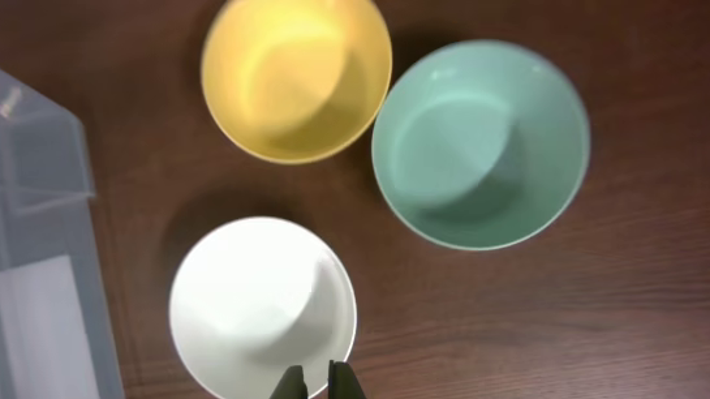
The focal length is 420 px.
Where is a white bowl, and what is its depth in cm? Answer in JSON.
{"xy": [263, 310], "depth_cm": 30.6}
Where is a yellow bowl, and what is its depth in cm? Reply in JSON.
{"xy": [298, 52], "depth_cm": 30.7}
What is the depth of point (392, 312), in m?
0.295
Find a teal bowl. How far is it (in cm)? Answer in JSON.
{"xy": [481, 134], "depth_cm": 28.7}
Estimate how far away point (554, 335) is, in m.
0.278
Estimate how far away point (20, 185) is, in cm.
34.1
